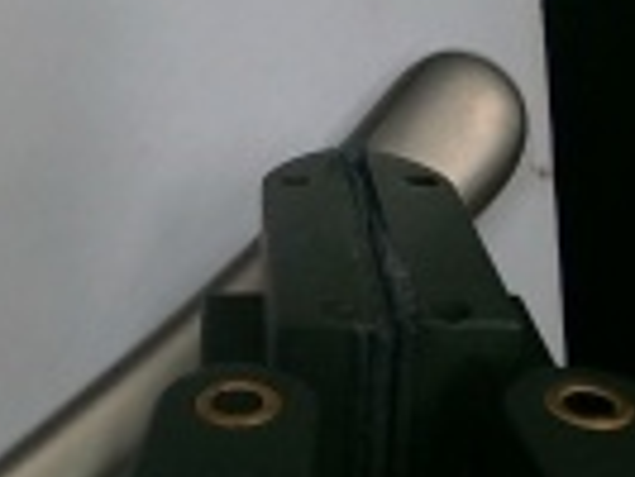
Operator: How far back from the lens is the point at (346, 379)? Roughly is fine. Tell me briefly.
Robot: Approximately 8 cm.
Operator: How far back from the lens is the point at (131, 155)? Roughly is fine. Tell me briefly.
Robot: Approximately 13 cm.
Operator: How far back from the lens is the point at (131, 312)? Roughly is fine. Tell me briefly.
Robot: Approximately 12 cm.
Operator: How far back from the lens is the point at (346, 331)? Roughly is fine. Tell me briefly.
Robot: Approximately 8 cm.
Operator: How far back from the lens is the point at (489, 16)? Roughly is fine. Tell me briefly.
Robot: Approximately 14 cm.
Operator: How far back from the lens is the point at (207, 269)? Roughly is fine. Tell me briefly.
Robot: Approximately 12 cm.
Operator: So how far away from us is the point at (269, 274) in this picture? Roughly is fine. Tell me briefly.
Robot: 8 cm.
